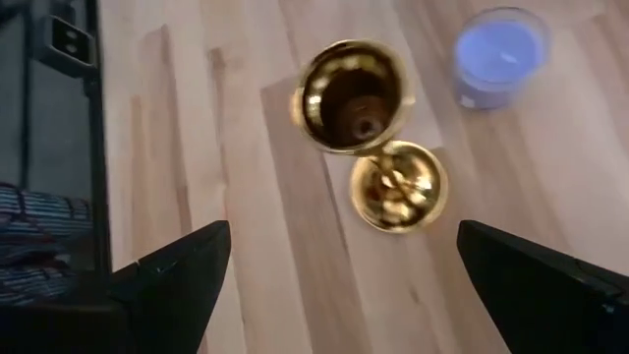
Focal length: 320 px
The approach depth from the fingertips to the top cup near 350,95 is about 9 millimetres.
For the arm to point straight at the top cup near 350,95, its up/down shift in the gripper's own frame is 45 millimetres up.
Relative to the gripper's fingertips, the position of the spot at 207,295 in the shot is lower.
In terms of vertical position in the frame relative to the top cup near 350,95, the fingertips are further down.
